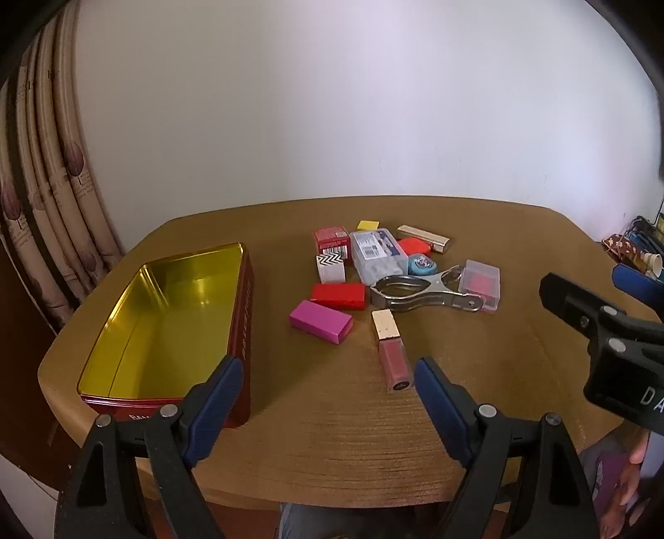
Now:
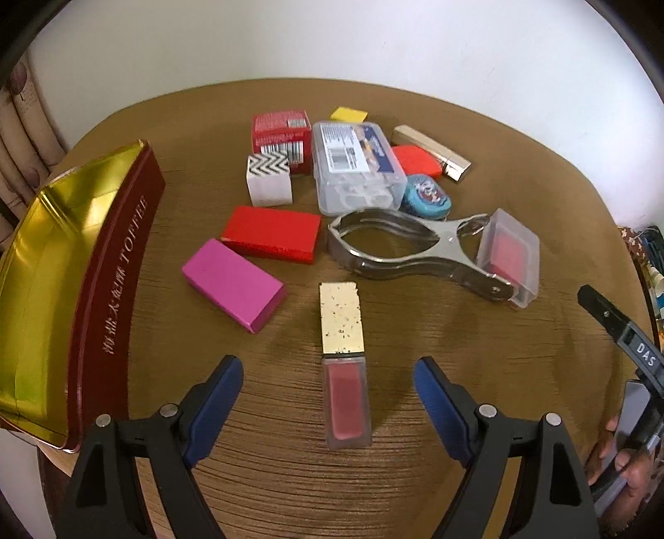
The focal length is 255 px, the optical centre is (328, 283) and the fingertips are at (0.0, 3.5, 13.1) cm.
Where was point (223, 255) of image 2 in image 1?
[313, 306]
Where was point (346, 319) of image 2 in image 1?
[388, 323]
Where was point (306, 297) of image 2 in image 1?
[364, 325]
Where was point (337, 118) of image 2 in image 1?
[361, 228]
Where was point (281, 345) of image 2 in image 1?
[355, 347]
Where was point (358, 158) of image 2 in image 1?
[379, 250]
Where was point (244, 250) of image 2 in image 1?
[324, 304]
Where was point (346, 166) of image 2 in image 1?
[373, 255]
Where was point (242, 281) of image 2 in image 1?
[327, 316]
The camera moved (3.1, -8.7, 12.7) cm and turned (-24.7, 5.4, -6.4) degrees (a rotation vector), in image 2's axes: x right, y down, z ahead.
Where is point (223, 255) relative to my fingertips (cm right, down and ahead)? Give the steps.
Same point in image 1: (313, 306)
Lens distortion: too large to triangulate
Estimated depth: about 16.1 cm
Right of the camera: about -7.1 cm
Down from the camera: about -1.9 cm
From the fingertips = (right, down, depth) - fingertips = (-7.1, -1.9, 16.1) - (0.0, 3.5, 13.1) = (-7.1, -5.4, 3.0) cm
Between the fingers? no
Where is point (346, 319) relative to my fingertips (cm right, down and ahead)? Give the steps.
Same point in image 1: (388, 323)
Lens distortion: small
With the camera's turn undone = (388, 323) rotated by (24.7, -5.4, 6.4) degrees = (365, 217)
Disparity in y = 217 - 319 = -102 px
Pixels from centre = 217 - 283 = -66 px
Depth = (focal length * move down - pixels from centre * move ahead) / disparity = (255 * (-8.7) - (-66) * 12.7) / (-102) = (-2218.5 - (-838.2)) / (-102) = -1380.3 / (-102) = 13.5 cm
Right of the camera = (x - centre x) * depth / focal length = (346 - 328) * 13.5 / 255 = 1.0 cm
Down from the camera = (y - centre y) * depth / focal length = (319 - 283) * 13.5 / 255 = 1.9 cm
From the fingertips = (right, down, depth) - fingertips = (1.0, 1.9, 13.5) - (0.0, 3.5, 13.1) = (1.0, -1.6, 0.4) cm
Between the fingers? maybe
